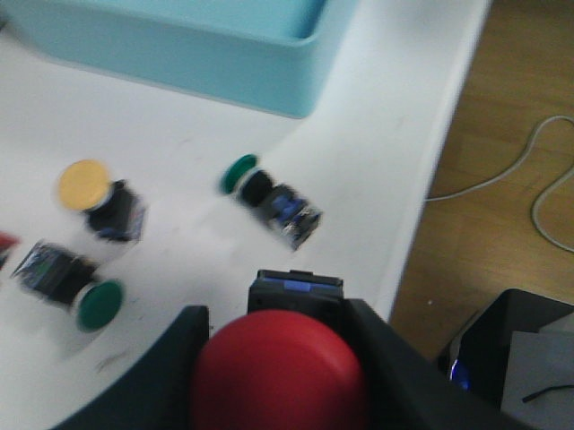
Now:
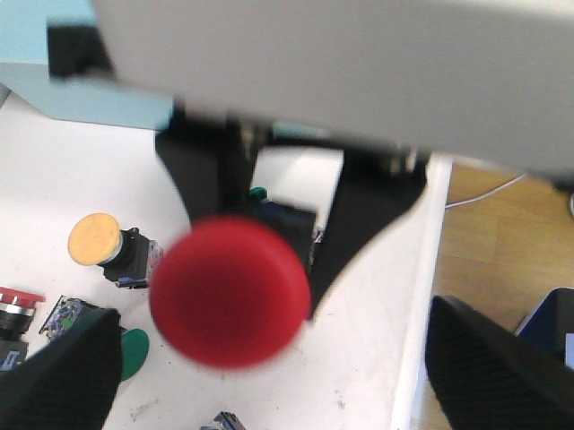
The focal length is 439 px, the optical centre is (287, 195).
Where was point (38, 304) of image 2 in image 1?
[13, 246]
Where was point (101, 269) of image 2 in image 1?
[86, 216]
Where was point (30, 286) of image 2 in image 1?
[8, 226]
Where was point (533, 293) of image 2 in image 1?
[486, 292]
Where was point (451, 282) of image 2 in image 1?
[412, 273]
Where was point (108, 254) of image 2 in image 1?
[94, 202]
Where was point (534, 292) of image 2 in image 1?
[488, 291]
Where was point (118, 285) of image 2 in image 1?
[101, 235]
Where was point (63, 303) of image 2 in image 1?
[39, 248]
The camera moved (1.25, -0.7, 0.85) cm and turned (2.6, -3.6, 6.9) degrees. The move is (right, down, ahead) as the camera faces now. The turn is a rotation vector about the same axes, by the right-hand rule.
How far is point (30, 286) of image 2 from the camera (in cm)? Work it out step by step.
Match in image 1: (8, 226)
Lens distortion: small
With the camera's turn undone = (8, 226) rotated by (-2.6, 3.6, -6.9) degrees = (50, 275)
Disparity in x = 50 - 30 = 20 px
Pixels from centre = 50 - 287 = -237 px
Depth = (focal length * move right - pixels from centre * move ahead) / disparity = (439 * 1.25 - (-237) * 0.85) / 20 = (548.75 - (-201.45)) / 20 = 750.2 / 20 = 37.5 cm
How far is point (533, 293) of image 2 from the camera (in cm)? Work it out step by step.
Match in image 1: (486, 292)
Lens distortion: small
With the camera's turn undone = (486, 292) rotated by (-2.6, 3.6, -6.9) degrees = (534, 289)
Disparity in y = 289 - 293 = -4 px, too small to triangulate
Estimated depth ~ 102.4 cm
